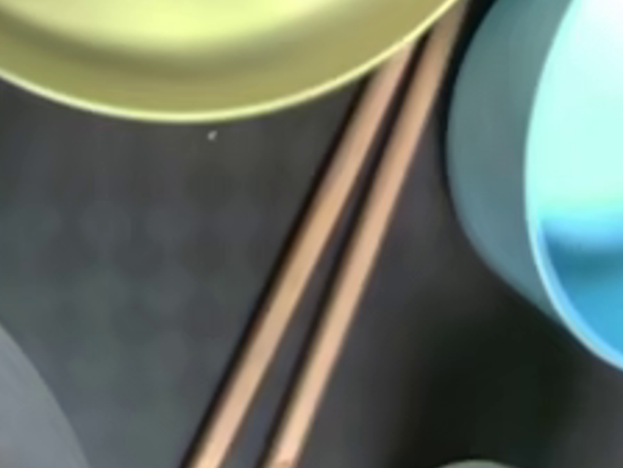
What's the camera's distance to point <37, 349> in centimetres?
21.1 cm.
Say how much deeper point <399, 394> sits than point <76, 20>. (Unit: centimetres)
6.3 cm.
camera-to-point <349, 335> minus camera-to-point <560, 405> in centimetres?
-3.9 cm.
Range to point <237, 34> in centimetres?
21.9 cm.
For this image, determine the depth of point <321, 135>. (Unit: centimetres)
23.8 cm.
